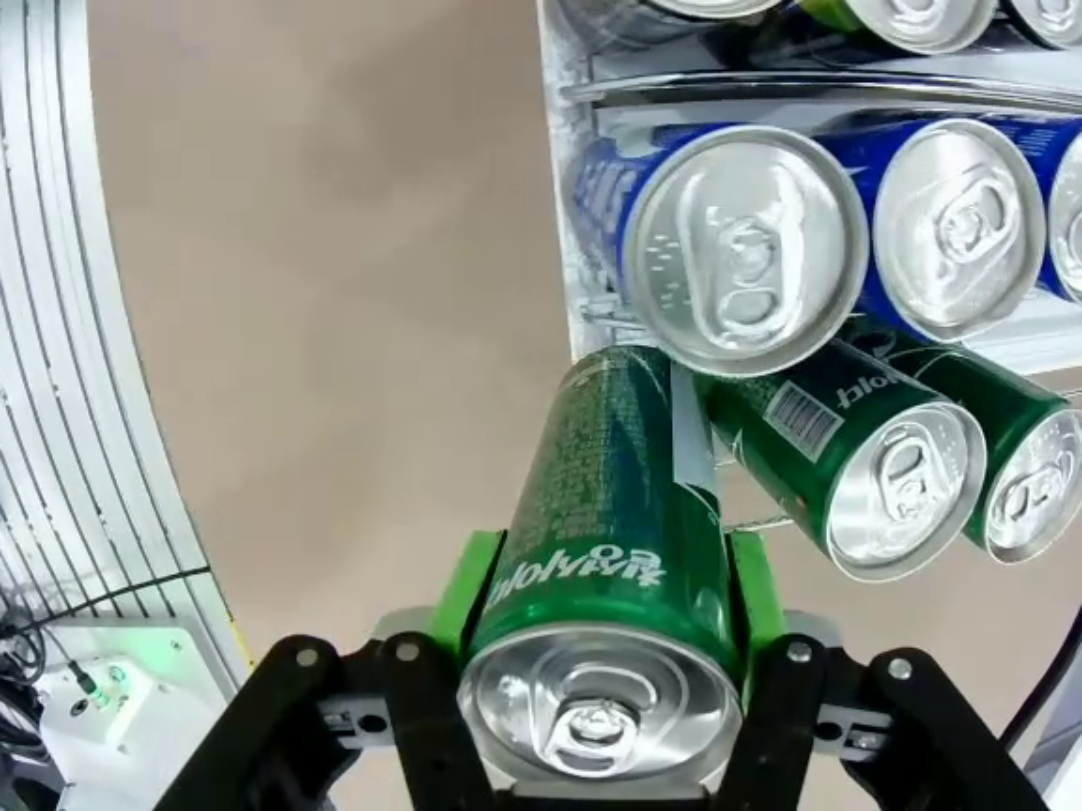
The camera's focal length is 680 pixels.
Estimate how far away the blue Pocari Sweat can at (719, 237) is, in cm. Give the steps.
Actual size ≈ 5.1 cm
Edges: (719, 124), (719, 374)
Apparent size = 374 - 124 = 250 px
Distance = focal length · actual size / apparent size = 680 · 5.1 / 250 = 13.9 cm
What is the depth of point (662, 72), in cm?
24.1
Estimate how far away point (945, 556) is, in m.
0.36
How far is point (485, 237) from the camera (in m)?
0.26
